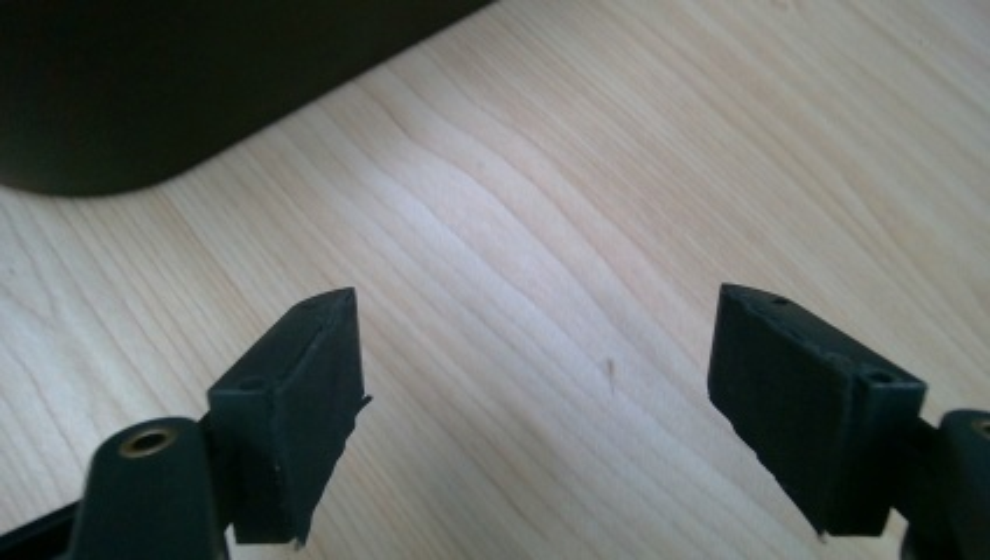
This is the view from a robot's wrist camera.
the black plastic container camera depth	109 millimetres
